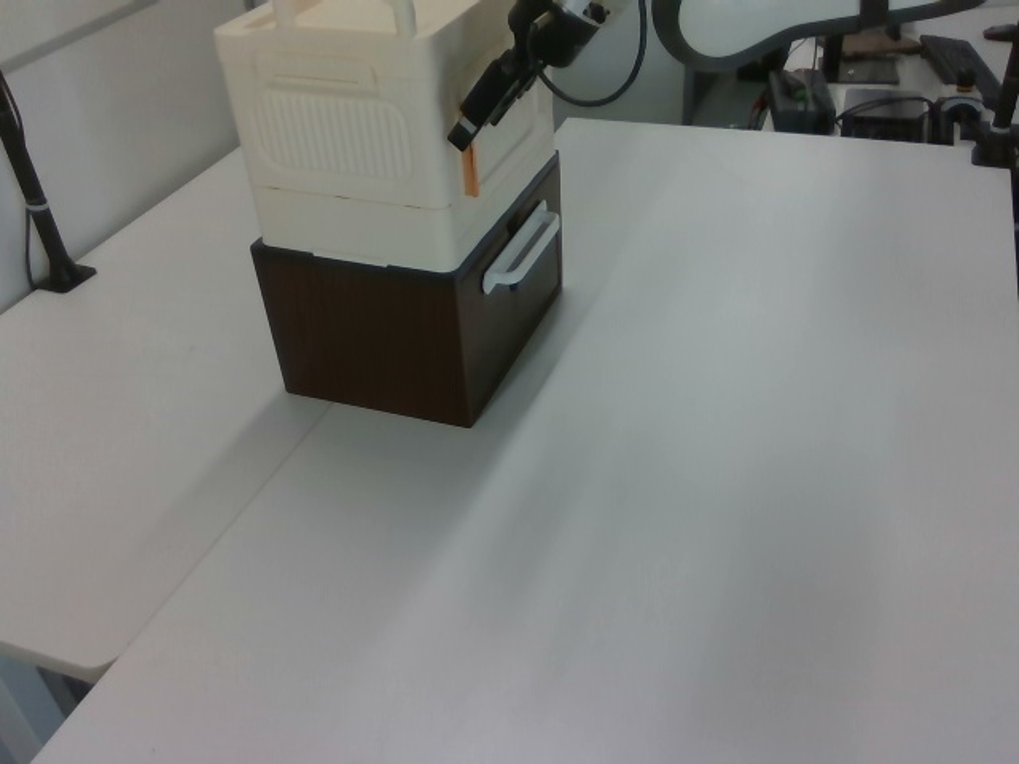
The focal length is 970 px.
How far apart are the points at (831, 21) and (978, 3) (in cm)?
11.2
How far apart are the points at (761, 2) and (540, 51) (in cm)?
22.1
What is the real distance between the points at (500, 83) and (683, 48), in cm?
18.3
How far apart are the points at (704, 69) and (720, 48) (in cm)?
3.6
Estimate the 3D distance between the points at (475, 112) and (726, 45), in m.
0.25
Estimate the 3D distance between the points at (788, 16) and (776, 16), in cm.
1.0
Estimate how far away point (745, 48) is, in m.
0.76
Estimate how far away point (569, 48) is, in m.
0.89
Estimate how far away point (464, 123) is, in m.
0.93
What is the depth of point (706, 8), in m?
0.74
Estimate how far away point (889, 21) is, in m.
0.75
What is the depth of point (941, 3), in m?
0.74
